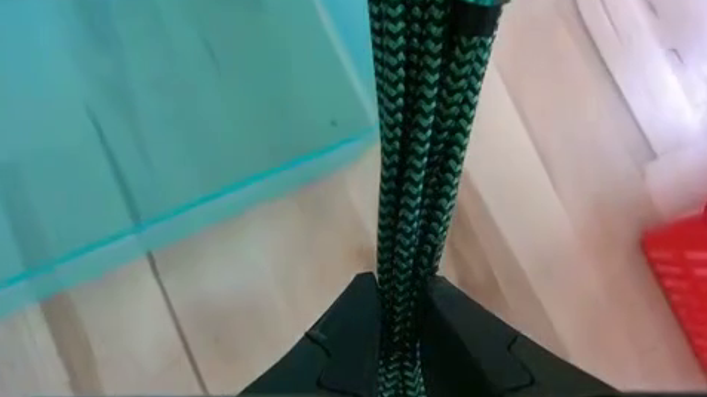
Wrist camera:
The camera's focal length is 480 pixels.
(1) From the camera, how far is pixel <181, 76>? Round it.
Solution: 21 centimetres
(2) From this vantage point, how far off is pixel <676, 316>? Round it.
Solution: 21 centimetres
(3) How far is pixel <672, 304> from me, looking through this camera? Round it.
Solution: 21 centimetres
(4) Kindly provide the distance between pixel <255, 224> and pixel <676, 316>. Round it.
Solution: 19 centimetres
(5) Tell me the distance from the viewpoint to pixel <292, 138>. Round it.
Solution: 21 centimetres
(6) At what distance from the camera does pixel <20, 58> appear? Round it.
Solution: 21 centimetres
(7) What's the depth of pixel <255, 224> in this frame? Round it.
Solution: 20 centimetres
